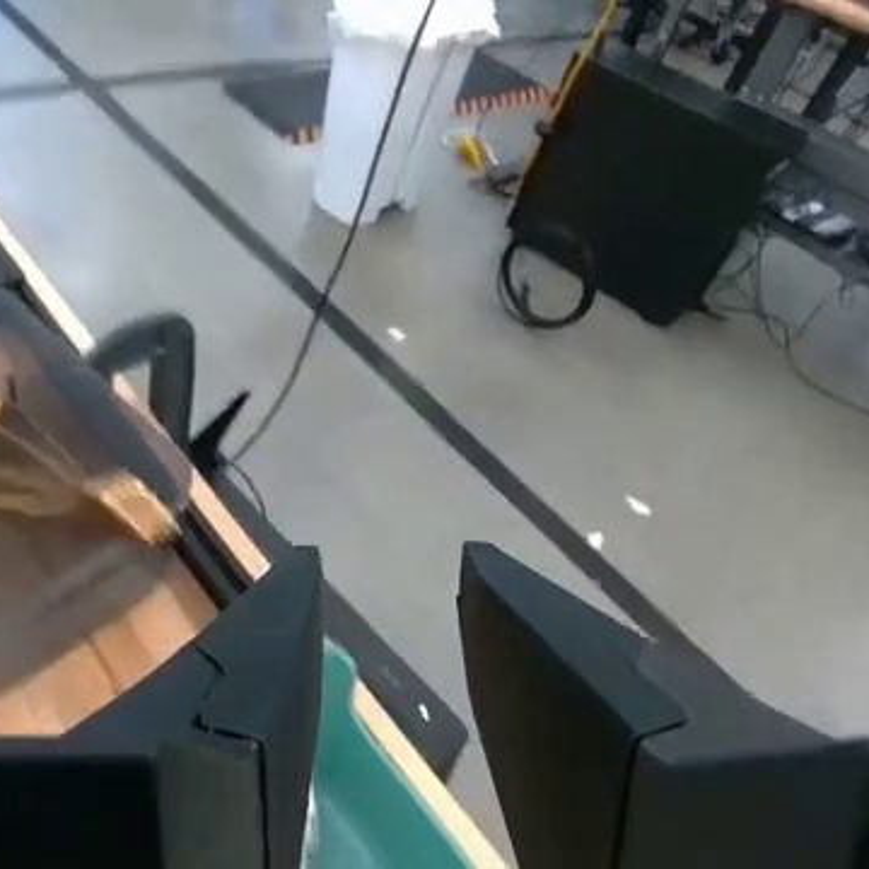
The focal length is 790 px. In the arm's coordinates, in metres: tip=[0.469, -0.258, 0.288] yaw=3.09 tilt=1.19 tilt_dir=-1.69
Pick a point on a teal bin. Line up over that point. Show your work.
Teal bin: pixel (382, 831)
Spot straight below the gripper: below the picture
Error right in the picture ≈ 0.062 m
Error up in the picture ≈ 0.068 m
Picture right, in the arm's axes = (cos(yaw), sin(yaw)) = (cos(3.09), sin(3.09)) = (-0.999, 0.052)
Picture up, in the arm's axes = (-sin(yaw), cos(yaw)) = (-0.052, -0.999)
Move = error right * picture right + error up * picture up = 0.062 * (-0.999, 0.052) + 0.068 * (-0.052, -0.999) = (-0.065, -0.065) m
Target = tip + move = (0.469, -0.258) + (-0.065, -0.065) = (0.404, -0.323) m
Distance to move = sqrt((-0.065)^2 + (-0.065)^2) = 0.092 m
Lined up to begin with (within 0.02 m)? 0.092 >= 0.02, so no
